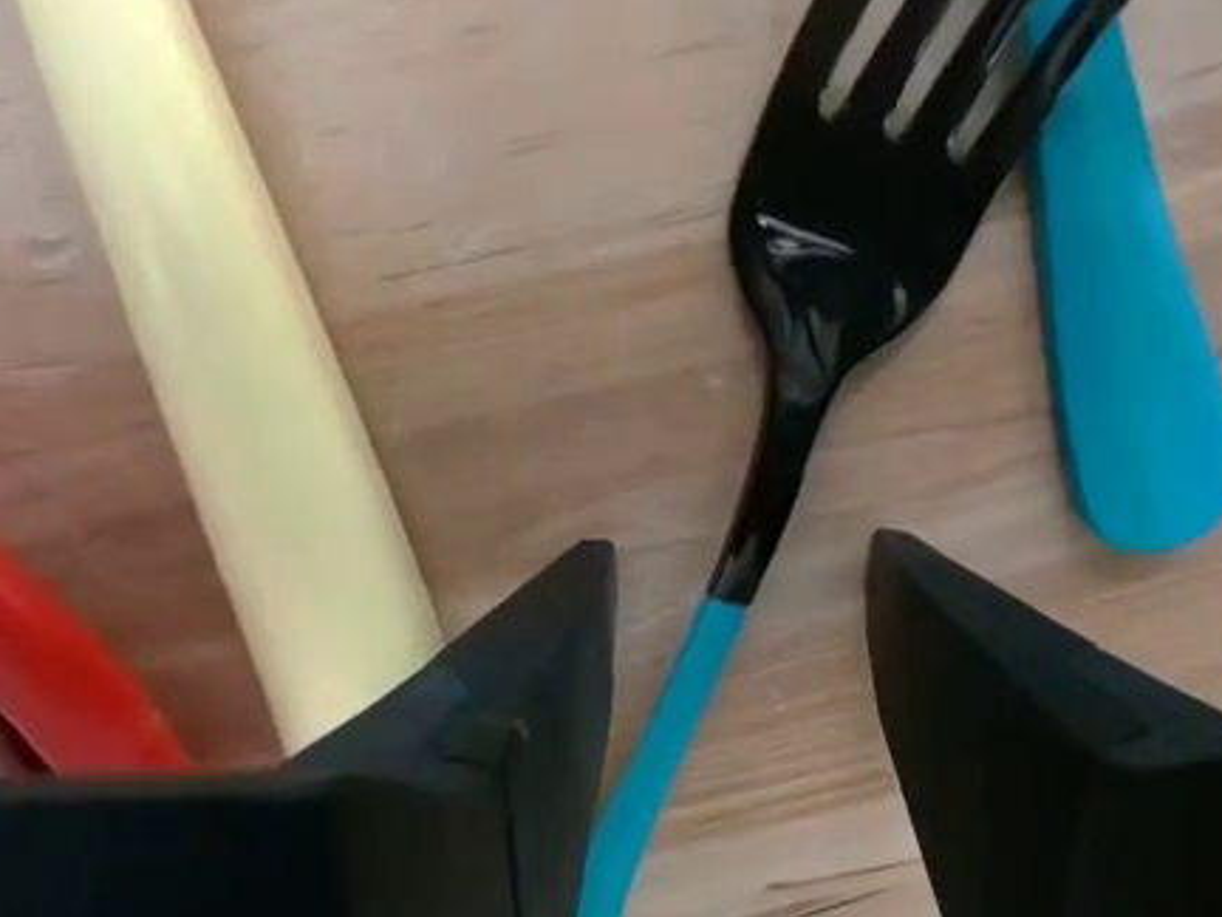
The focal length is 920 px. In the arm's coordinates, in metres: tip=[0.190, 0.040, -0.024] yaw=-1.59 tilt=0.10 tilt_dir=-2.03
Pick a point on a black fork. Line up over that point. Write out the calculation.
Black fork: pixel (861, 188)
Going straight down, the gripper lands at: (737, 574)
Error right in the image ≈ 0.008 m
Error up in the image ≈ 0.046 m
Image right, in the arm's axes = (cos(yaw), sin(yaw)) = (cos(-1.59), sin(-1.59)) = (-0.019, -1.000)
Image up, in the arm's axes = (-sin(yaw), cos(yaw)) = (1.000, -0.019)
Move = error right * image right + error up * image up = 0.008 * (-0.019, -1.000) + 0.046 * (1.000, -0.019) = (0.046, -0.009) m
New position = tip + move = (0.190, 0.040) + (0.046, -0.009) = (0.236, 0.031) m
Length of the move = sqrt(0.046^2 + (-0.009)^2) = 0.047 m
Lined up before the move (within 0.02 m)? 0.047 >= 0.02, so no
